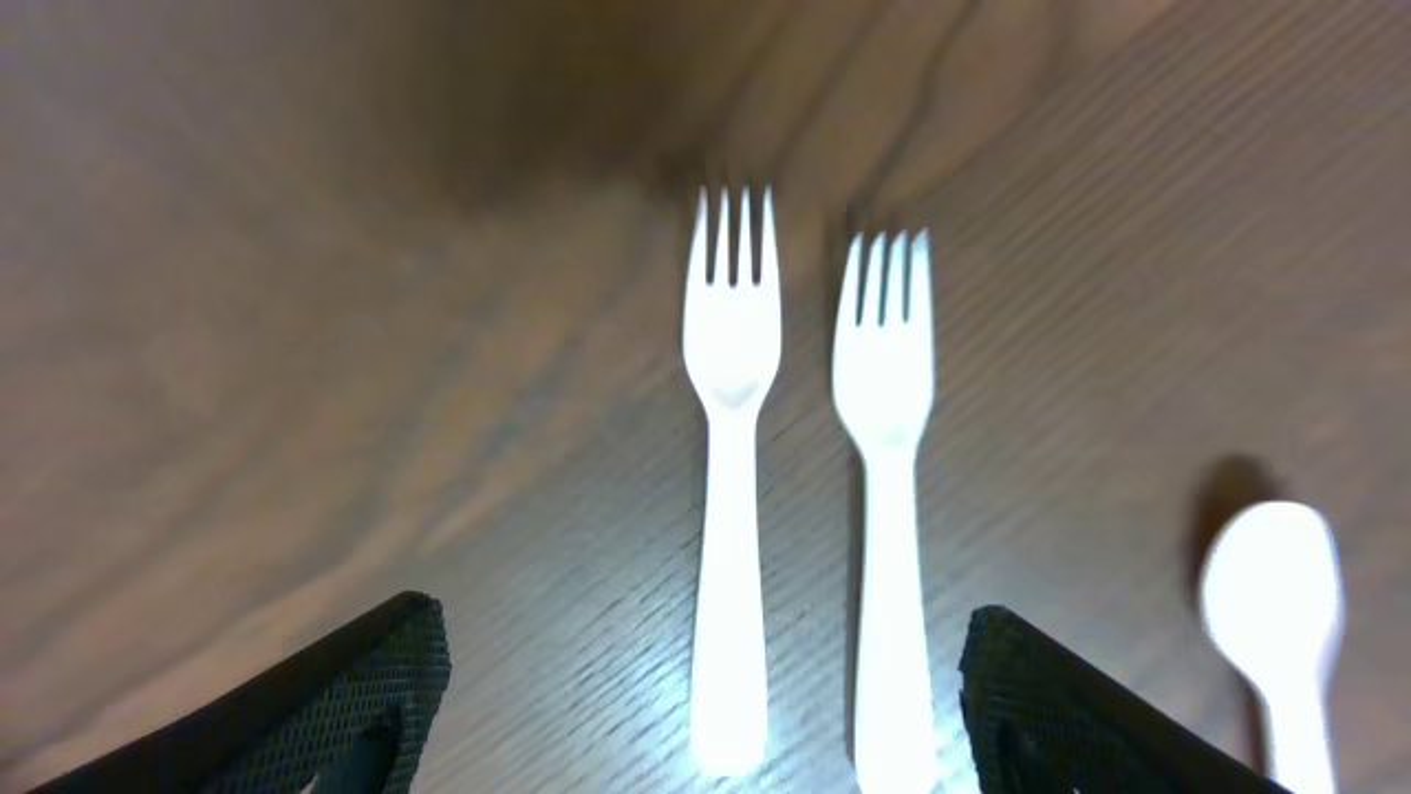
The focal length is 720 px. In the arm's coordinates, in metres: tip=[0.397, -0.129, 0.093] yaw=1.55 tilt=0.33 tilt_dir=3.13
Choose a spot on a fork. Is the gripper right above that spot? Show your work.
Fork: at (733, 334)
Going straight down, the gripper lands at: (700, 483)
Gap right in the picture ≈ 0.008 m
Gap up in the picture ≈ 0.041 m
Picture right, in the arm's axes = (cos(yaw), sin(yaw)) = (cos(1.55), sin(1.55)) = (0.021, 1.000)
Picture up, in the arm's axes = (-sin(yaw), cos(yaw)) = (-1.000, 0.021)
Move = gap right × picture right + gap up × picture up = 0.008 × (0.021, 1.000) + 0.041 × (-1.000, 0.021) = (-0.041, 0.009) m
New position = tip + move = (0.397, -0.129) + (-0.041, 0.009) = (0.356, -0.120) m
Distance to move = √((-0.041)² + 0.009²) = 0.042 m
Lined up (within 0.02 m)? 0.042 ≥ 0.02, so no
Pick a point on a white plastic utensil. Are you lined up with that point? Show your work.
White plastic utensil: at (1271, 581)
Going straight down, the gripper lands at: (700, 483)
Gap right in the picture ≈ 0.155 m
Gap up in the picture ≈ -0.024 m
Picture right, in the arm's axes = (cos(yaw), sin(yaw)) = (cos(1.55), sin(1.55)) = (0.021, 1.000)
Picture up, in the arm's axes = (-sin(yaw), cos(yaw)) = (-1.000, 0.021)
Move = gap right × picture right + gap up × picture up = 0.155 × (0.021, 1.000) + (-0.024) × (-1.000, 0.021) = (0.027, 0.154) m
New position = tip + move = (0.397, -0.129) + (0.027, 0.154) = (0.424, 0.025) m
Distance to move = √(0.027² + 0.154²) = 0.156 m
Lined up (within 0.02 m)? 0.156 ≥ 0.02, so no
